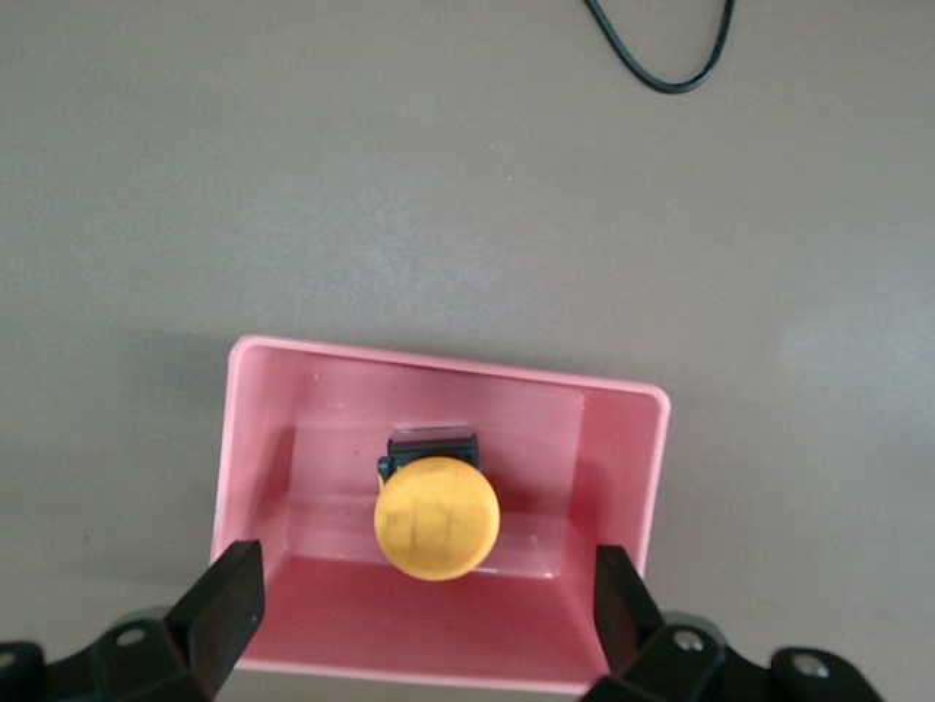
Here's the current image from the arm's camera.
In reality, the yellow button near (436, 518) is 0.04 meters wide.
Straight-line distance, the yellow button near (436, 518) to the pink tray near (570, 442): 0.10 meters.
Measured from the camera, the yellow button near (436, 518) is 0.17 meters away.
